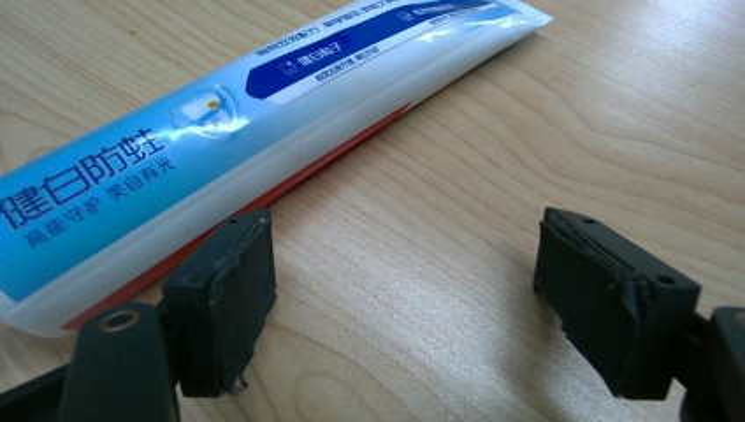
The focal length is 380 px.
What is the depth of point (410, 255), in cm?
11.1
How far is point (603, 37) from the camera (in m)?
0.157
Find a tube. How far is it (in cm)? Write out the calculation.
Location: (218, 123)
Opposite edges: (217, 70), (288, 189)
Apparent size = sqrt((288 - 217)^2 + (189 - 70)^2) = 139 px
Physical size: about 3.7 cm
Depth = focal length * physical size / apparent size = 380 * 3.7 / 139 = 10.1 cm
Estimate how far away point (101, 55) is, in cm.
15.4
